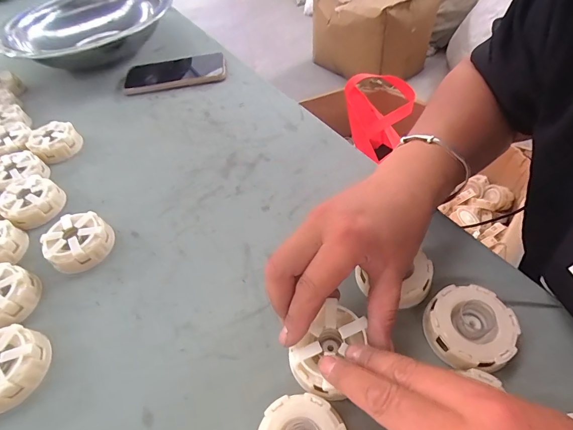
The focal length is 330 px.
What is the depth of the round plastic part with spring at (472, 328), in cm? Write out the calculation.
Edges: (423, 328), (520, 328)
Actual span: about 7.5 cm
Span in pixels = 520 - 423 = 97 px
Depth = focal length * actual span / span in pixels = 330 * 7.5 / 97 = 25.5 cm
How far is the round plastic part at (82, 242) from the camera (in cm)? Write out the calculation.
Edges: (53, 266), (102, 218)
Actual span: about 6.9 cm
Span in pixels = sqrt((102 - 53)^2 + (266 - 218)^2) = 69 px
Depth = focal length * actual span / span in pixels = 330 * 6.9 / 69 = 33.0 cm
